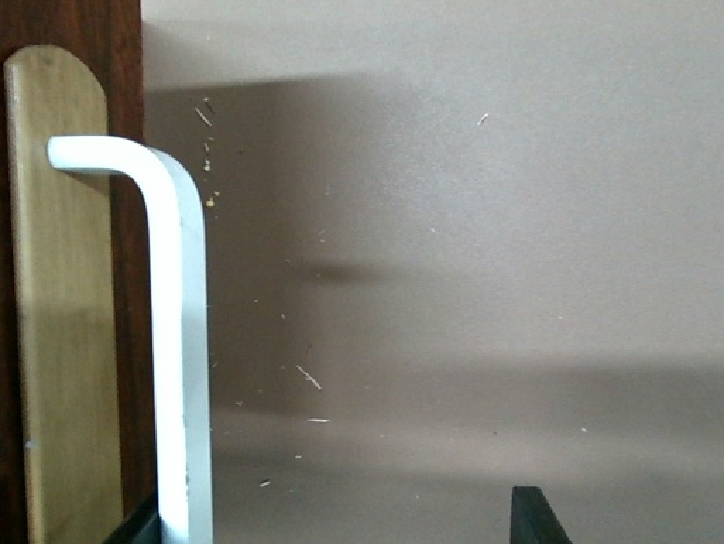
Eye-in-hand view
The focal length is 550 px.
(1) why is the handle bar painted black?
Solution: it isn't black, the handle bar is white.
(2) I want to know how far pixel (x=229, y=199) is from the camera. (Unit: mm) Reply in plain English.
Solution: It's 284 millimetres away.
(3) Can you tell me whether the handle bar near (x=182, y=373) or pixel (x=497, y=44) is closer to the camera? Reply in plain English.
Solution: The nearer one is the handle bar near (x=182, y=373).
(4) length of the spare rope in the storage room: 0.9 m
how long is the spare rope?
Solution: the spare rope is 0.9 m long.
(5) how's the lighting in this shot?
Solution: uneven, with soft shadows on the surface
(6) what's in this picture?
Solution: a white bent handle on a light wooden piece with dark reddish-brown wood behind it, next to a grayish-brown surface scattered with small pale shavings and crumbs.
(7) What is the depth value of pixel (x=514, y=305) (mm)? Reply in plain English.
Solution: Estimated at 251 millimetres.
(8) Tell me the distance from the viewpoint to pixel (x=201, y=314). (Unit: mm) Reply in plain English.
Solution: The depth is 125 millimetres.
